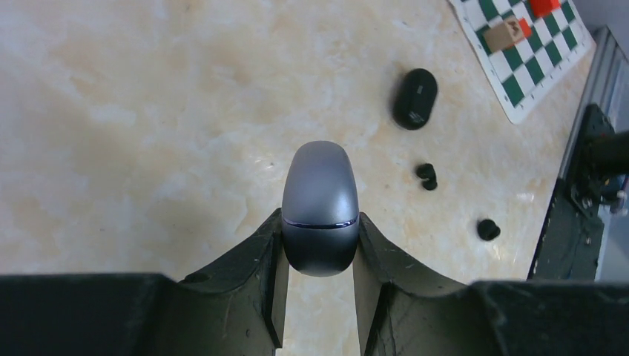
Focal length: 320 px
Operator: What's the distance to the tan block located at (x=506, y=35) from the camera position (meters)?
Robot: 0.39
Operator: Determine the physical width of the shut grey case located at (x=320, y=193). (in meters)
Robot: 0.03
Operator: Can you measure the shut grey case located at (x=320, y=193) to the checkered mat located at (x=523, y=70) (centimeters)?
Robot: 46
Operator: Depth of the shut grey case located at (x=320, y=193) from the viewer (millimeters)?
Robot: 107
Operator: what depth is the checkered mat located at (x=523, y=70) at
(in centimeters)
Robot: 44
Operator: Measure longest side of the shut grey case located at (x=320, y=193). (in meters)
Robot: 0.05
